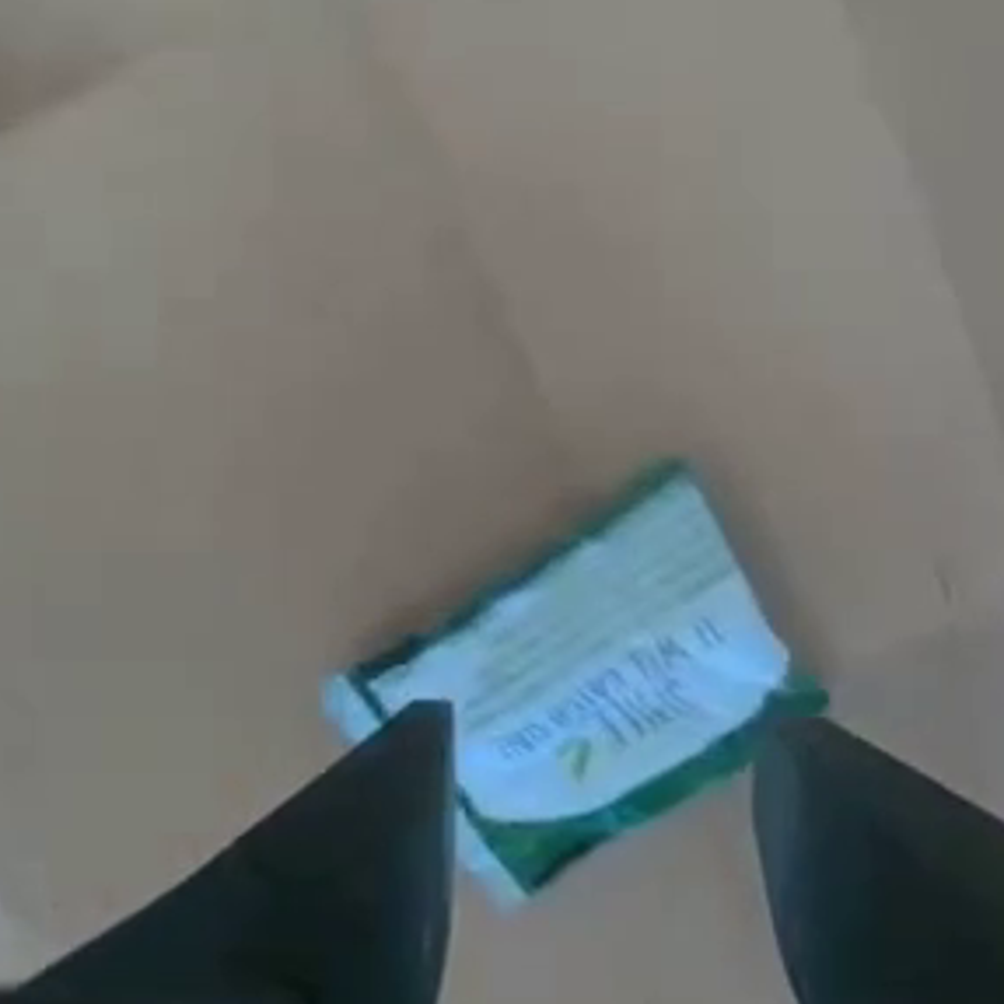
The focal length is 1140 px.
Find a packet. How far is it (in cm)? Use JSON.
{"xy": [578, 676], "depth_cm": 13.4}
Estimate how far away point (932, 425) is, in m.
0.13
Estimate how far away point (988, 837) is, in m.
0.07
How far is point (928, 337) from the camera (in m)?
0.13
